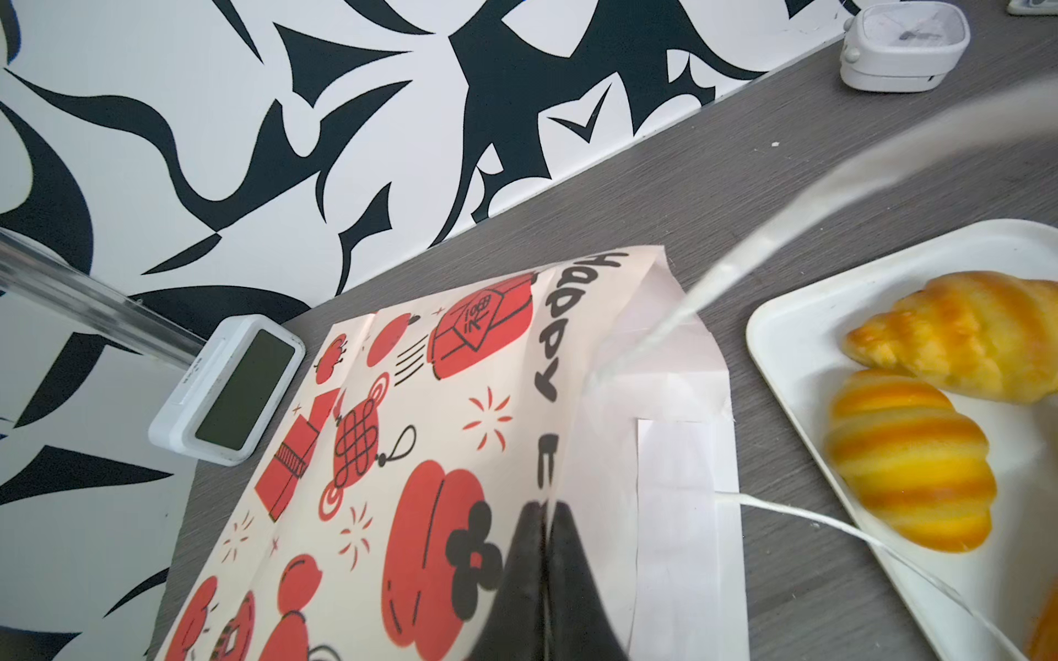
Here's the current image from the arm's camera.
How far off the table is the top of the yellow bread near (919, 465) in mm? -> ~49 millimetres
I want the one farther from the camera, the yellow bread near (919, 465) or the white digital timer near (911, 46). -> the white digital timer
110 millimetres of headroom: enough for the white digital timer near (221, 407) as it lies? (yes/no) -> yes
